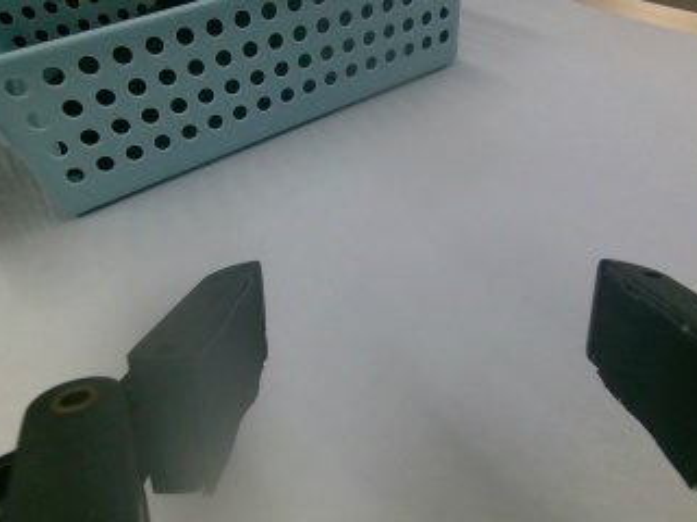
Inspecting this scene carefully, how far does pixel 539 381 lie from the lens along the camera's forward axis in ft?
0.531

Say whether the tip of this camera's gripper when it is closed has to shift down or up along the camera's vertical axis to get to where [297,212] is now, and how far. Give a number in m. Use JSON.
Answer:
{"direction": "up", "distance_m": 0.031}

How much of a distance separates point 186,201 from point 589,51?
293mm

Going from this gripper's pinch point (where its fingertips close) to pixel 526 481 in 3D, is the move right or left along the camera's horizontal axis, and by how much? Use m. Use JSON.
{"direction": "right", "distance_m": 0.037}

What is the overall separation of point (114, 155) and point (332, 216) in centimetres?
11.7

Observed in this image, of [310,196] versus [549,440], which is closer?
[549,440]

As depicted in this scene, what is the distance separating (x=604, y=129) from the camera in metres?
0.259

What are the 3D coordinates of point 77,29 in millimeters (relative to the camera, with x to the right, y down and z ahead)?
(-209, -180, 382)

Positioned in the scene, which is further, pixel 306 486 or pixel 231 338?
pixel 306 486

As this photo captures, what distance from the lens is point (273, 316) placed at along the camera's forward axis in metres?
0.199

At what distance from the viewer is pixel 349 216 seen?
0.236 m

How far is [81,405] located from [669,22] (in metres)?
0.490

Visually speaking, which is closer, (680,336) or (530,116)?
(680,336)

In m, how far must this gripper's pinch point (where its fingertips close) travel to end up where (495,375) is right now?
0.074

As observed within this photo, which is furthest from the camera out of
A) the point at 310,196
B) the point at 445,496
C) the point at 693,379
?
the point at 310,196

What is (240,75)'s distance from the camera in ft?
0.847

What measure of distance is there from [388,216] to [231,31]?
123 millimetres

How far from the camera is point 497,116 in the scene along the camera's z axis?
0.282 m

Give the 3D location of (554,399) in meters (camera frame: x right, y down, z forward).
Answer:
(0.070, 0.047, 0.156)

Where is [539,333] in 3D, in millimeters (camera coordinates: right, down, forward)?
(73, 28, 175)

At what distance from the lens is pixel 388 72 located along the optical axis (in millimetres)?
307

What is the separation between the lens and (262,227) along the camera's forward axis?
0.781 ft

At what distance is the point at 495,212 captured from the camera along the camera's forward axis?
0.736 feet

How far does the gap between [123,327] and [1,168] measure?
18.1 centimetres

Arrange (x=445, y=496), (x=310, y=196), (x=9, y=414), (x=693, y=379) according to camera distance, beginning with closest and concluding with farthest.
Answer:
(x=693, y=379)
(x=445, y=496)
(x=9, y=414)
(x=310, y=196)

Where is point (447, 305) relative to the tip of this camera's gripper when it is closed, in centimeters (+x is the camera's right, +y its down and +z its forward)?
(2.3, 1.2, 7.9)

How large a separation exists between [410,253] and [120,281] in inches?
5.26
